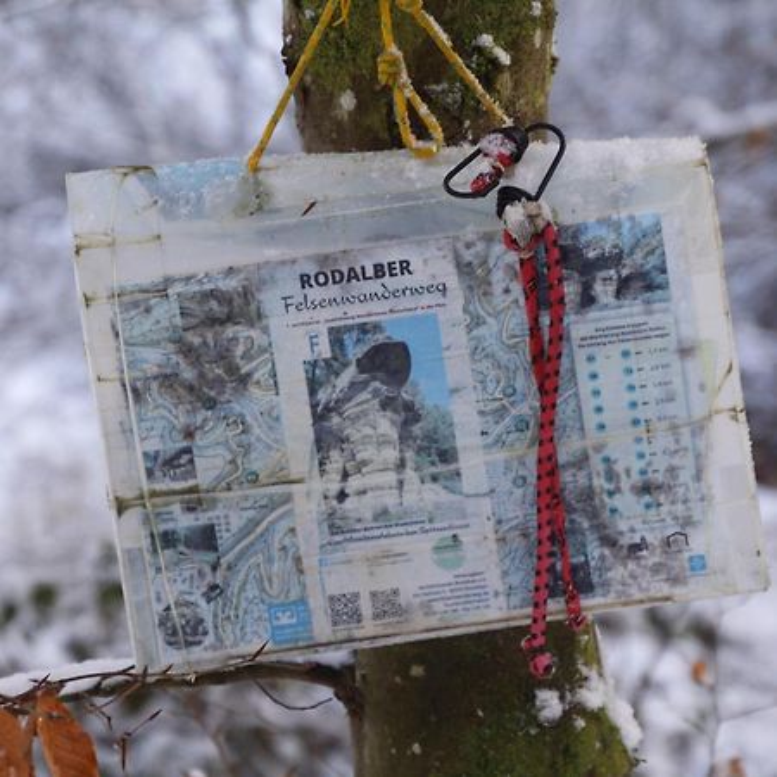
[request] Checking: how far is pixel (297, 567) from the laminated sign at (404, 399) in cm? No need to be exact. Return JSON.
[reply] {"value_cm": 10}
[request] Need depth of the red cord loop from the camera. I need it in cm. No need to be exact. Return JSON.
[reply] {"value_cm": 82}
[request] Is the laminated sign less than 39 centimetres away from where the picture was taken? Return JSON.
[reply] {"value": false}
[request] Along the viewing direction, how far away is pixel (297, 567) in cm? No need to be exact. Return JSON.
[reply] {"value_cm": 84}
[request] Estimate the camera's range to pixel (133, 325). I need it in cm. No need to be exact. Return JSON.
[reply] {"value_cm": 83}
